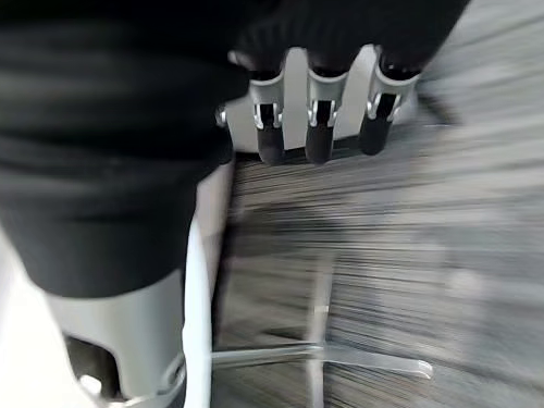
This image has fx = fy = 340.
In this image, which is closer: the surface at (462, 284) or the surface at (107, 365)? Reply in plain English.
Between the surface at (462, 284) and the surface at (107, 365), the one that comes first in depth is the surface at (107, 365).
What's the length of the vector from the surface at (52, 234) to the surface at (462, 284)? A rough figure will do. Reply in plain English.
The vector from the surface at (52, 234) to the surface at (462, 284) has a length of 654 millimeters.
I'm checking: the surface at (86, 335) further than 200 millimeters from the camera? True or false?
false
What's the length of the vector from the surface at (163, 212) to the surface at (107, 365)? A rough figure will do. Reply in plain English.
The actual distance between the surface at (163, 212) and the surface at (107, 365) is close to 40 millimeters.
